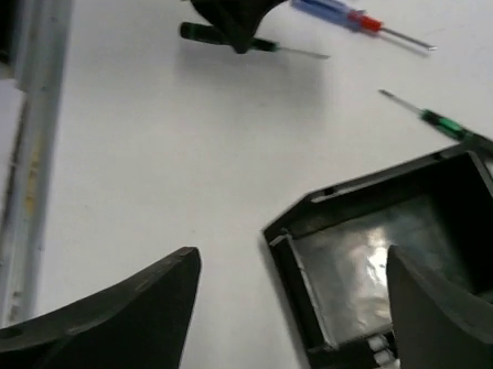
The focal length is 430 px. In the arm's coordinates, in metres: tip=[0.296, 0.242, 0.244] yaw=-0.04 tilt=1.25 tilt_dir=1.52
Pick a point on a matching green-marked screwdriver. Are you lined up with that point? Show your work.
Matching green-marked screwdriver: at (191, 31)
Where the gripper would land if lowered vertically: (290, 328)
Gap right in the picture ≈ -0.112 m
Gap up in the picture ≈ 0.298 m
Picture right, in the arm's axes = (cos(yaw), sin(yaw)) = (cos(-0.04), sin(-0.04)) = (0.999, -0.040)
Picture up, in the arm's axes = (-sin(yaw), cos(yaw)) = (0.040, 0.999)
Move = gap right · picture right + gap up · picture up = -0.112 · (0.999, -0.040) + 0.298 · (0.040, 0.999) = (-0.100, 0.302) m
New position = tip + move = (0.296, 0.242) + (-0.100, 0.302) = (0.196, 0.544) m
Length of the move = √((-0.100)² + 0.302²) = 0.318 m
Lined up (within 0.02 m)? 0.318 ≥ 0.02, so no
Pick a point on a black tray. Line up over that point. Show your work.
Black tray: at (436, 205)
Where the gripper would land if lowered vertically: (290, 328)
Gap right in the picture ≈ 0.133 m
Gap up in the picture ≈ 0.111 m
Picture right, in the arm's axes = (cos(yaw), sin(yaw)) = (cos(-0.04), sin(-0.04)) = (0.999, -0.040)
Picture up, in the arm's axes = (-sin(yaw), cos(yaw)) = (0.040, 0.999)
Move = gap right · picture right + gap up · picture up = 0.133 · (0.999, -0.040) + 0.111 · (0.040, 0.999) = (0.137, 0.106) m
New position = tip + move = (0.296, 0.242) + (0.137, 0.106) = (0.433, 0.348) m
Length of the move = √(0.137² + 0.106²) = 0.173 m
Already lined up (within 0.02 m)? 0.173 ≥ 0.02, so no
